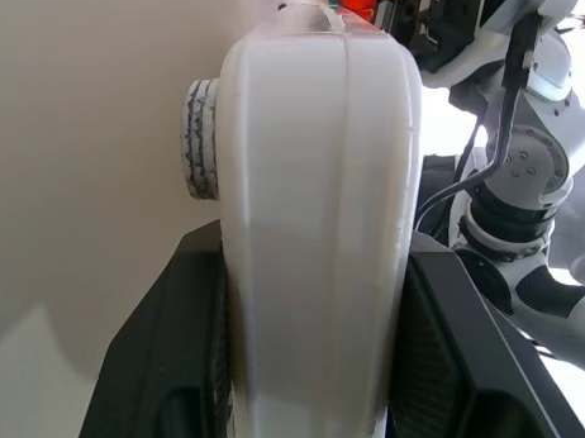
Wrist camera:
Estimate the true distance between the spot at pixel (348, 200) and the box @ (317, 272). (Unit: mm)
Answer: 11 mm.
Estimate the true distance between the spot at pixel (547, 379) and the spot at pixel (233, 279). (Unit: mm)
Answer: 41 mm.
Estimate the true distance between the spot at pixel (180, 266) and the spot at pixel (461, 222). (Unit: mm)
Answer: 343 mm.
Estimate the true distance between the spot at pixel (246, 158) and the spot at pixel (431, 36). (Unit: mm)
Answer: 213 mm.
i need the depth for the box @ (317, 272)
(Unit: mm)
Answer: 67 mm.
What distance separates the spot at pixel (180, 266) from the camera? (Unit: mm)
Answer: 69 mm.
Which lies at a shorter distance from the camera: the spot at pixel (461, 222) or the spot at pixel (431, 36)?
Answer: The spot at pixel (431, 36).
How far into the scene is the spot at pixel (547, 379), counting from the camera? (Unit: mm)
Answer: 62 mm.
